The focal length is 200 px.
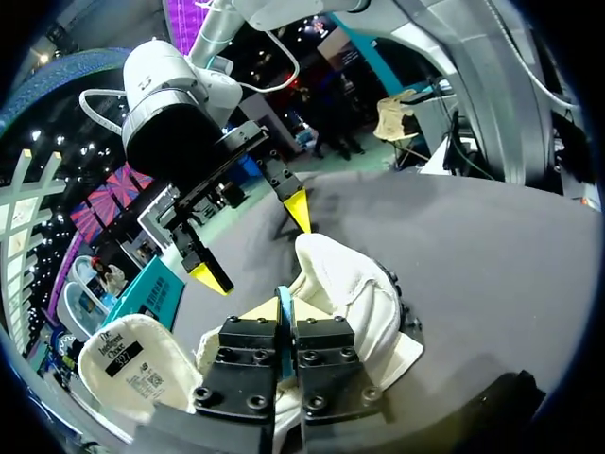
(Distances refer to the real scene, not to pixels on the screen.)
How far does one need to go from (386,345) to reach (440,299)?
0.081 metres

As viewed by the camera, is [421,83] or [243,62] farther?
[243,62]

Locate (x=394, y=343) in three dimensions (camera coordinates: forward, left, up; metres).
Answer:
(0.105, -0.066, -0.078)

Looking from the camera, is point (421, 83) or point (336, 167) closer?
point (421, 83)

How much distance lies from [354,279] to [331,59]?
5219 mm

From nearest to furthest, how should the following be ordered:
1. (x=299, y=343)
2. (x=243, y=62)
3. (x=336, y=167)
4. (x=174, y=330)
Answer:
(x=299, y=343) < (x=174, y=330) < (x=336, y=167) < (x=243, y=62)

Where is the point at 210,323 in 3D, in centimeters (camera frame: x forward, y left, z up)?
(32.1, 16.0, -18.3)

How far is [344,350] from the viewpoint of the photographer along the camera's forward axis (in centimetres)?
6.7

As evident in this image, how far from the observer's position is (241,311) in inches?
11.78

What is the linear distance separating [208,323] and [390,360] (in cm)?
33.5

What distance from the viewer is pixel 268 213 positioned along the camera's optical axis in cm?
62.4

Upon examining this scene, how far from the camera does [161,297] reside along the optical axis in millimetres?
433

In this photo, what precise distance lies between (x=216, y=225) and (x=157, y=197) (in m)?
2.144

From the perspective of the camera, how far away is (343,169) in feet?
9.176

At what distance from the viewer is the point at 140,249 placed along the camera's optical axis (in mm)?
4129

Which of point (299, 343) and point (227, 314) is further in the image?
point (227, 314)

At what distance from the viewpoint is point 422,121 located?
835mm

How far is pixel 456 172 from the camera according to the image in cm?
51.9

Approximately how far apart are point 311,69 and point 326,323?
521.1 centimetres

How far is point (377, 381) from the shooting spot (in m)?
0.103

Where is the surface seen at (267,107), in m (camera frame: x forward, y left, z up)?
(4.689, 0.764, 3.207)

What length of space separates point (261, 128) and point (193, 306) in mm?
447

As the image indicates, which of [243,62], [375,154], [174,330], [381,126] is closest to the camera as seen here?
[174,330]
